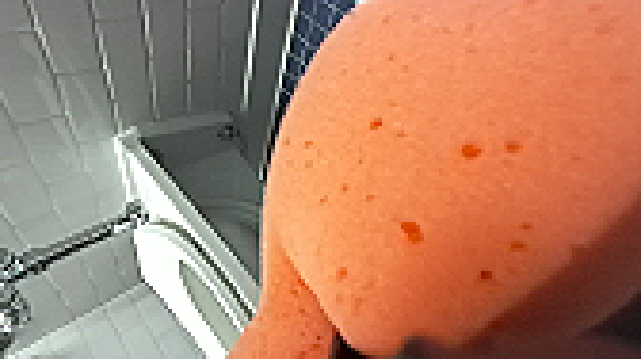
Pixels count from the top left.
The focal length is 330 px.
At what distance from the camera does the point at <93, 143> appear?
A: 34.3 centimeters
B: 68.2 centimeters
B

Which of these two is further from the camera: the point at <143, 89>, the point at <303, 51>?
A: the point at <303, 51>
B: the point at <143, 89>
A

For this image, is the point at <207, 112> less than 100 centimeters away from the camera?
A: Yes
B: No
A

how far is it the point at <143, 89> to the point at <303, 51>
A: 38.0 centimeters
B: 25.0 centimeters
A

